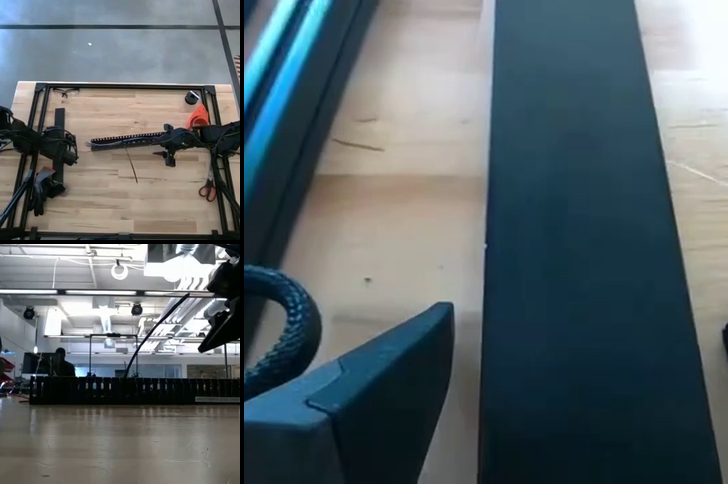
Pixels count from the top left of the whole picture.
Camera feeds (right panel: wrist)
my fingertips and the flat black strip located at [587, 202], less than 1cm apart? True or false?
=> False
